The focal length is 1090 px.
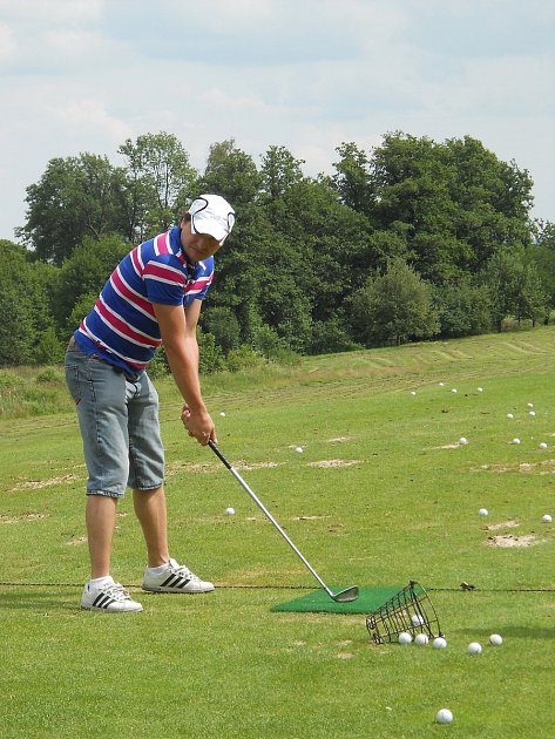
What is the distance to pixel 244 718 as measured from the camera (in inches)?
176

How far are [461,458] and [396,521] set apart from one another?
3.97 meters

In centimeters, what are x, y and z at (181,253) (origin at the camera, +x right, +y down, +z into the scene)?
(-56, -68, 641)

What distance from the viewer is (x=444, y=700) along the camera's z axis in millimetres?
4570

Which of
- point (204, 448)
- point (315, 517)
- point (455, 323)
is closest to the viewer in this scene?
point (315, 517)

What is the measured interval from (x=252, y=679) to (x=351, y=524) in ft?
15.8

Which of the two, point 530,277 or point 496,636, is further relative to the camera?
point 530,277

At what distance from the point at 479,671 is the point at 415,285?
62.7m

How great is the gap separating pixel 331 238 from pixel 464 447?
63741mm

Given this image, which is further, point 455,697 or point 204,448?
point 204,448

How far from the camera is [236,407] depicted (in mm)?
27344

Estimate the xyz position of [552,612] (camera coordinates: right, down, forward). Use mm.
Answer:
(1516, 1344, 6031)

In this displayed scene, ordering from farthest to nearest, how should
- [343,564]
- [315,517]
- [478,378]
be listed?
[478,378] > [315,517] > [343,564]

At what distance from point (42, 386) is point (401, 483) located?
997 inches

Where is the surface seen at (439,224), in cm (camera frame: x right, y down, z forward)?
(1167, -1045, 7875)

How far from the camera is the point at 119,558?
861 centimetres

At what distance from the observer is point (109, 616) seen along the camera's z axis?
638cm

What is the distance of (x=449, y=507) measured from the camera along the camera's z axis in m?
10.3

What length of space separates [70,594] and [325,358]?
46.1m

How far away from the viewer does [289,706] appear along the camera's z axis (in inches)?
181

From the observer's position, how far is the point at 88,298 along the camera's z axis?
71688mm

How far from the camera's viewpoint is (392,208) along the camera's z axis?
77875 millimetres

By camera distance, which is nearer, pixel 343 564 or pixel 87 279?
pixel 343 564
